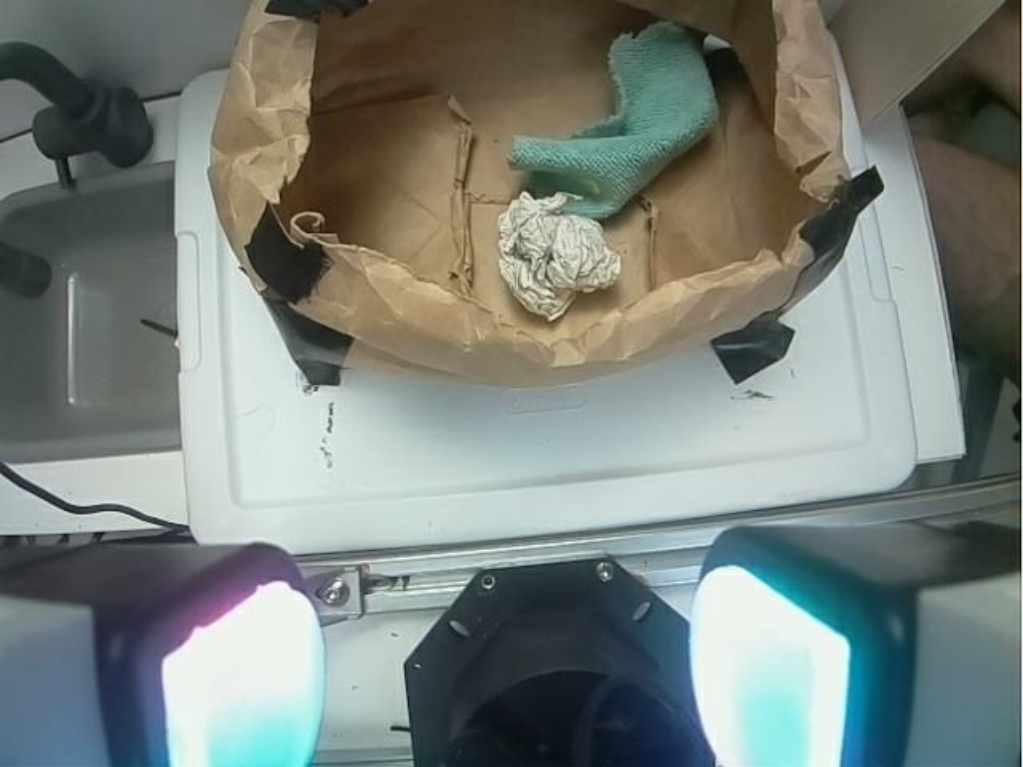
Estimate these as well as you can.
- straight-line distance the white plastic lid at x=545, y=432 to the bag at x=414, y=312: 14.0 centimeters.
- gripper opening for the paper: 5.7 centimeters.
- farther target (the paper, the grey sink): The grey sink.
